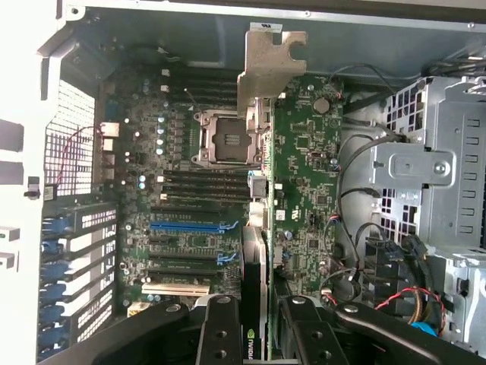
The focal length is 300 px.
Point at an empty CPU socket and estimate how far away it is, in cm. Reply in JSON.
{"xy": [221, 137], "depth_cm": 38.8}
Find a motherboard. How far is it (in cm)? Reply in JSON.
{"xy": [304, 151], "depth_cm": 39.2}
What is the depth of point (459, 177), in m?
0.313
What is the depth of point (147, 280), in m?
0.381
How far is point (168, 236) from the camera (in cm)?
39.0
